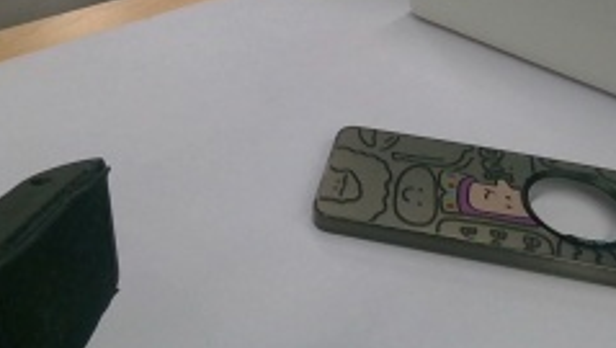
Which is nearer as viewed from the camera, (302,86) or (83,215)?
(83,215)

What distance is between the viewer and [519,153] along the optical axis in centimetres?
30.9

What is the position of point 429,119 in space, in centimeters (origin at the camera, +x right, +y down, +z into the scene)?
(7.7, -3.4, 35.2)

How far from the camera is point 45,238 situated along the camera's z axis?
72 millimetres

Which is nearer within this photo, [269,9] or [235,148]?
[235,148]

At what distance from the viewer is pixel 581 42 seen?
0.376 meters

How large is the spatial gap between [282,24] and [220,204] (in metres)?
0.217

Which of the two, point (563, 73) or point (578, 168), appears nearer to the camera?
point (578, 168)

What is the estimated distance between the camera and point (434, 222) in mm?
266

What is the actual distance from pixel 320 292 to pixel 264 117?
13.8 centimetres

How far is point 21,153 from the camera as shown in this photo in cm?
31.1

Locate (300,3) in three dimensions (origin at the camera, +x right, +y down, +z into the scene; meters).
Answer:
(-0.007, -0.150, 0.487)

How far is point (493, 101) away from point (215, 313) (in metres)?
0.237

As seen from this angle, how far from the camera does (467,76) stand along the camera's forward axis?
15.60 inches

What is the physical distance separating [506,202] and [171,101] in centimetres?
21.1

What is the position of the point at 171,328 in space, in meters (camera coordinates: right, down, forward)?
(-0.055, 0.062, 0.228)

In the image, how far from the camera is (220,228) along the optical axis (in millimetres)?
272

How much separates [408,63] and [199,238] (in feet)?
0.716

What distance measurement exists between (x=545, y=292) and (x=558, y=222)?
50 millimetres

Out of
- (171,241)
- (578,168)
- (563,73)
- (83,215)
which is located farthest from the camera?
(563,73)

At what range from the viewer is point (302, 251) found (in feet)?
0.863

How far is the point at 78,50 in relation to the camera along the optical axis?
0.405m

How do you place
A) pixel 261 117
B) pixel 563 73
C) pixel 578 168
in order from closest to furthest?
pixel 578 168, pixel 261 117, pixel 563 73
